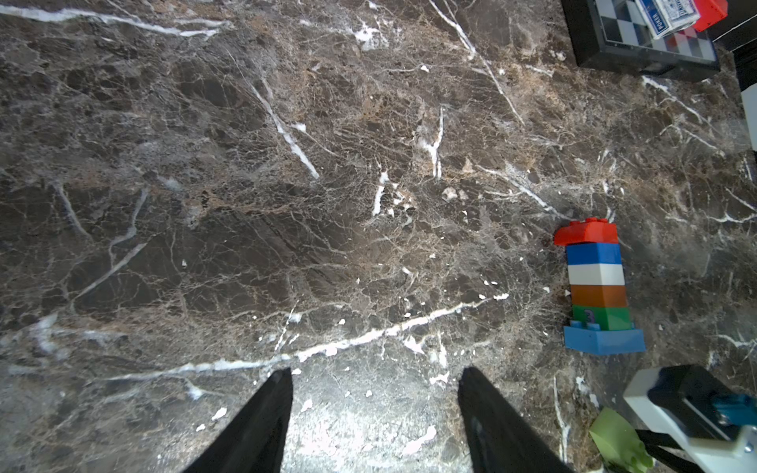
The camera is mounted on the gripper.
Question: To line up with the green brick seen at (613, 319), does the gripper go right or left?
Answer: right

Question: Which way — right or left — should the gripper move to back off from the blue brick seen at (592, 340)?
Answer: left

